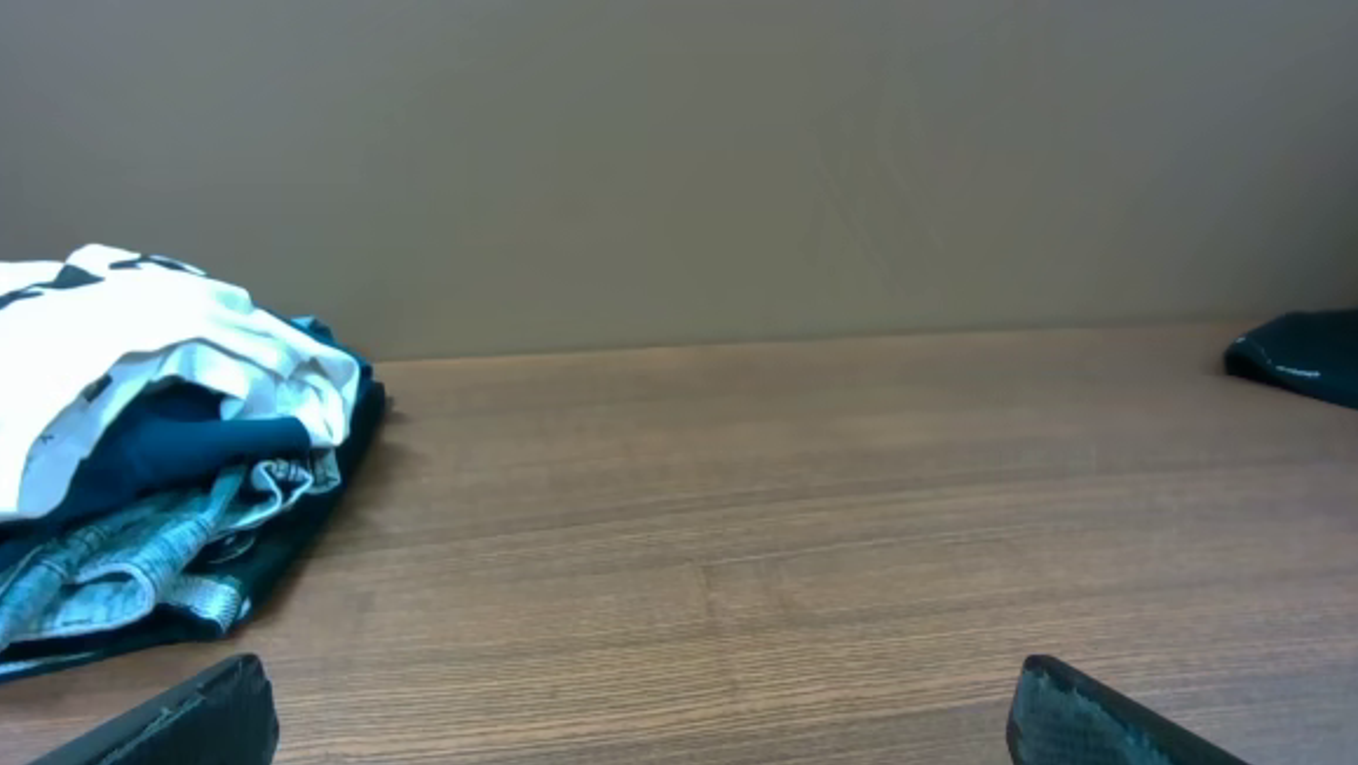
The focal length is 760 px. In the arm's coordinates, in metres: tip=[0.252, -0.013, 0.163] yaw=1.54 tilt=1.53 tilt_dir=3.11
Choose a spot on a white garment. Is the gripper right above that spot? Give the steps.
White garment: at (15, 407)
Going straight down, the gripper lands: below the image
Error right in the image ≈ -0.247 m
Error up in the image ≈ 0.192 m
Image right, in the arm's axes = (cos(yaw), sin(yaw)) = (cos(1.54), sin(1.54)) = (0.031, 1.000)
Image up, in the arm's axes = (-sin(yaw), cos(yaw)) = (-1.000, 0.031)
Move = error right * image right + error up * image up = -0.247 * (0.031, 1.000) + 0.192 * (-1.000, 0.031) = (-0.200, -0.241) m
Goal = tip + move = (0.252, -0.013) + (-0.200, -0.241) = (0.052, -0.254) m
Distance to move = sqrt((-0.200)^2 + (-0.241)^2) = 0.313 m
Lined up (within 0.02 m)? 0.313 >= 0.02, so no
